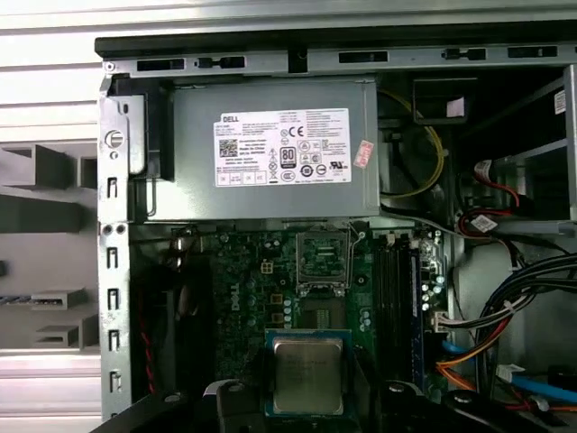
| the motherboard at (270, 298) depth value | 337 millimetres |
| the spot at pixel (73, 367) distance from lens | 360 millimetres |
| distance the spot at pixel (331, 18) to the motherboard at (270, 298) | 290 millimetres |
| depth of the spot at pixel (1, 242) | 362 millimetres |
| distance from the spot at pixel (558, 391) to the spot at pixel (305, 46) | 331 millimetres |
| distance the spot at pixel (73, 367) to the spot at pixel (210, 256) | 191 millimetres |
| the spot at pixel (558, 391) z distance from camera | 290 millimetres |
